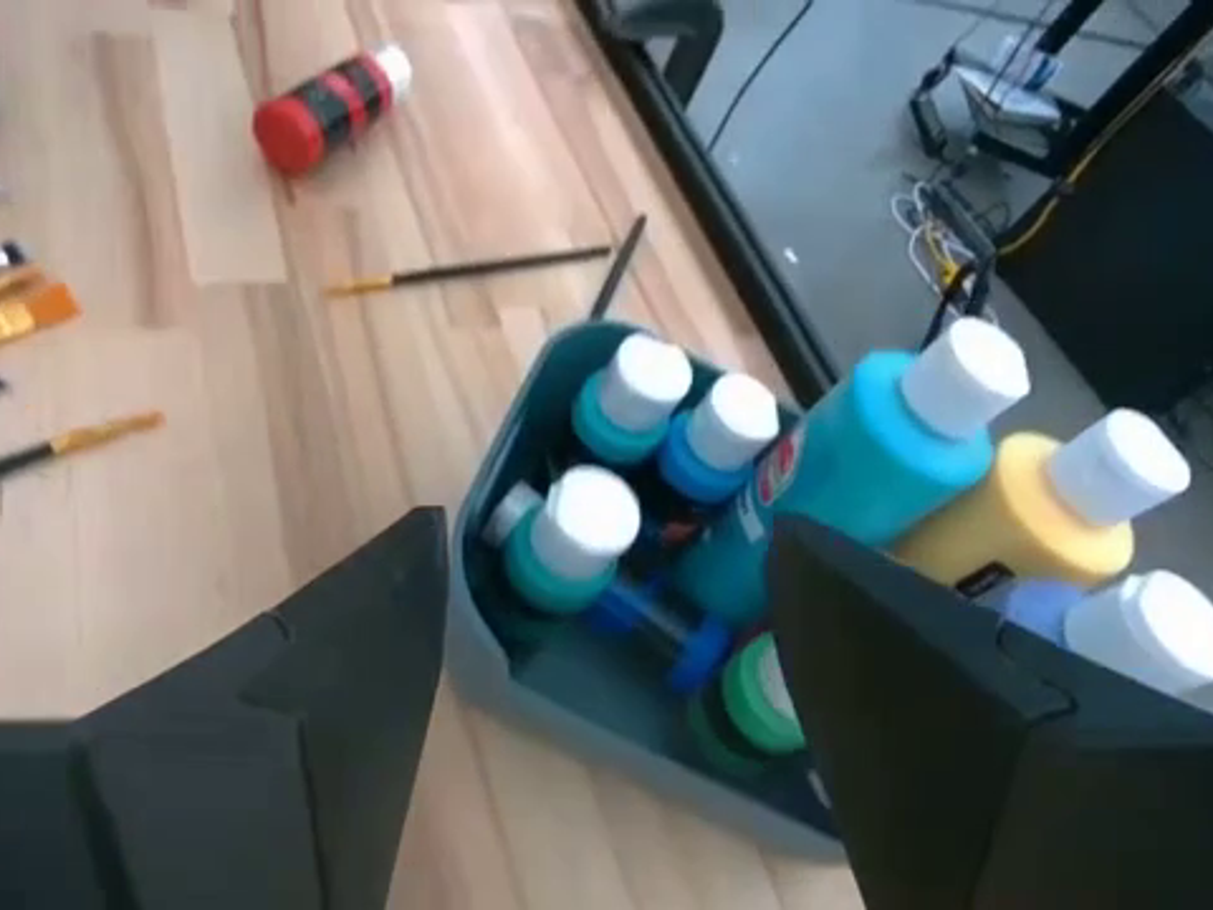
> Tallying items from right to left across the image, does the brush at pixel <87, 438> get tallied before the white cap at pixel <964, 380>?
No.
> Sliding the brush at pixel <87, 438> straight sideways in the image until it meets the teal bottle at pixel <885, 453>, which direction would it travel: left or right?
Right.
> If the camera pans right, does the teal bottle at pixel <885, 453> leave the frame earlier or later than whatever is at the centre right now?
Later.
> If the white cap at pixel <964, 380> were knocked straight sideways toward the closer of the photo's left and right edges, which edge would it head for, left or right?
Right.
